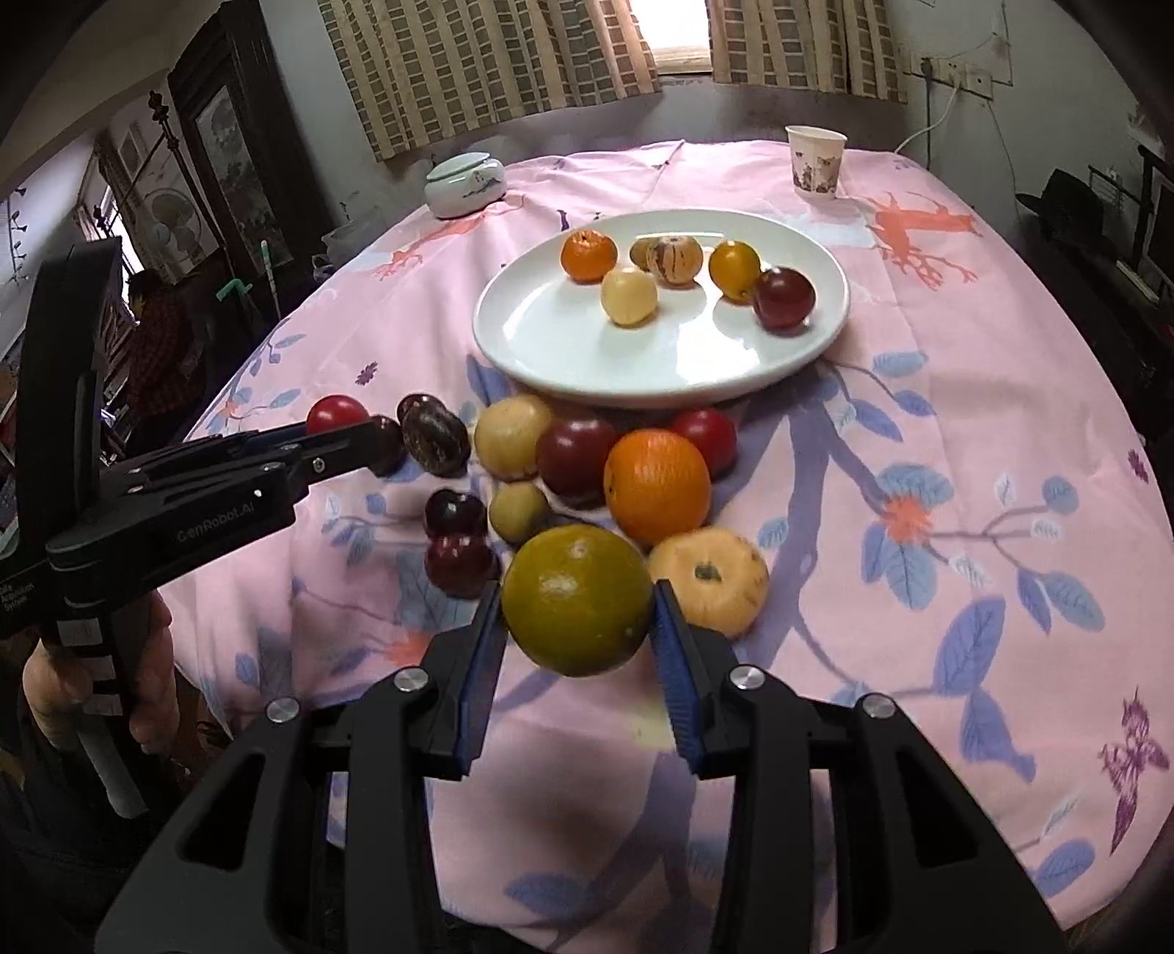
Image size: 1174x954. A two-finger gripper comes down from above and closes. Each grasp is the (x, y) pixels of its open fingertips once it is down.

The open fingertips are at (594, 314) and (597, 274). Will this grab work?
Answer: No

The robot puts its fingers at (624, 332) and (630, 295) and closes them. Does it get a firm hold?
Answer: Yes

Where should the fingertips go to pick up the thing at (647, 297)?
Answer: [[588, 308], [679, 315]]

